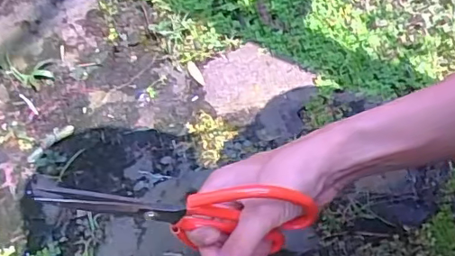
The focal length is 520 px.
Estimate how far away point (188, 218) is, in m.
0.368
